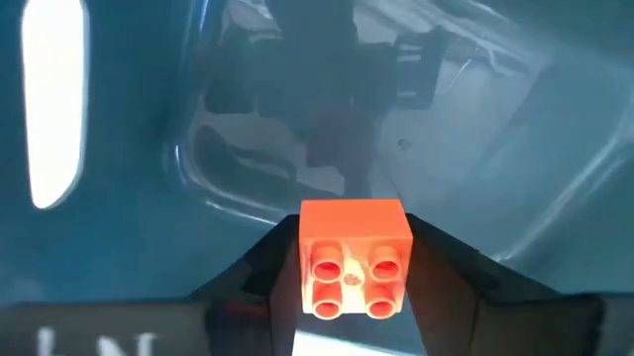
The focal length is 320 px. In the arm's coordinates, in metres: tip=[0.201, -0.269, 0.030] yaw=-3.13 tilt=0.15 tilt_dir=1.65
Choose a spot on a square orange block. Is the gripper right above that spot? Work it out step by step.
Square orange block: pixel (354, 258)
Where the gripper would land: (345, 232)
Offset right in the image: about 0.000 m
Offset up in the image: about 0.005 m, after correcting for the viewing angle (in raw pixels, the point is below the landing spot)
Image right, in the arm's axes = (cos(yaw), sin(yaw)) = (cos(-3.13), sin(-3.13)) = (-1.000, -0.012)
Image up, in the arm's axes = (-sin(yaw), cos(yaw)) = (0.012, -1.000)
Move = offset right * image right + offset up * image up = 0.000 * (-1.000, -0.012) + 0.005 * (0.012, -1.000) = (0.000, -0.005) m
New position = tip + move = (0.201, -0.269) + (0.000, -0.005) = (0.201, -0.274) m
Length of the move = sqrt(0.000^2 + (-0.005)^2) = 0.005 m
Lined up (within 0.02 m)? 0.005 < 0.02, so yes
